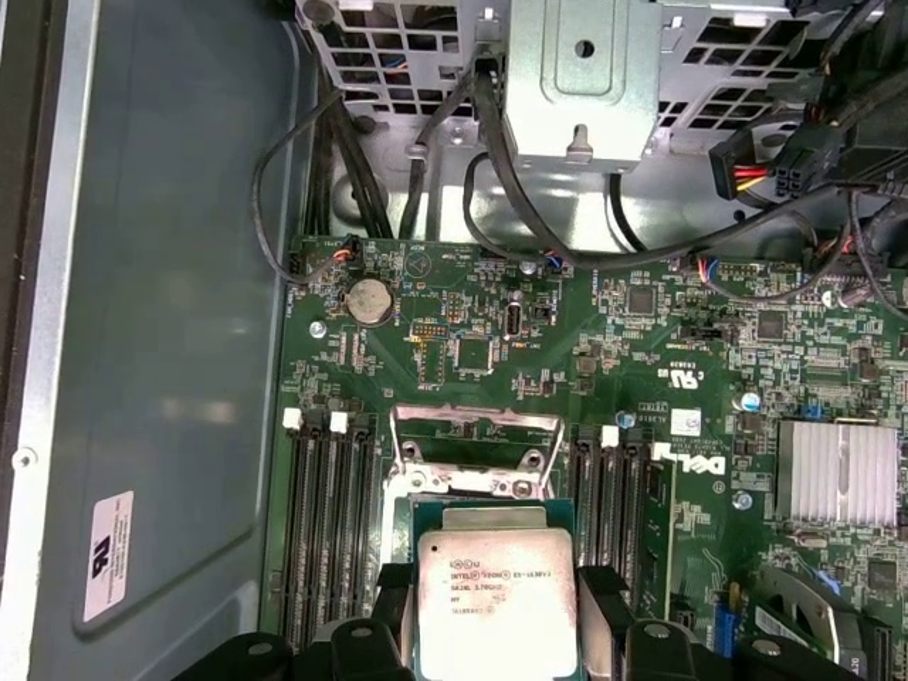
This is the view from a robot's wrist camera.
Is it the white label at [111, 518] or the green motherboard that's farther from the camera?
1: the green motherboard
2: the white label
1
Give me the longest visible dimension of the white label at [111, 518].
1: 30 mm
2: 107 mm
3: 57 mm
1
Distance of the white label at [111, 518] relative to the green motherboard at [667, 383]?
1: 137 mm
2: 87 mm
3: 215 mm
3
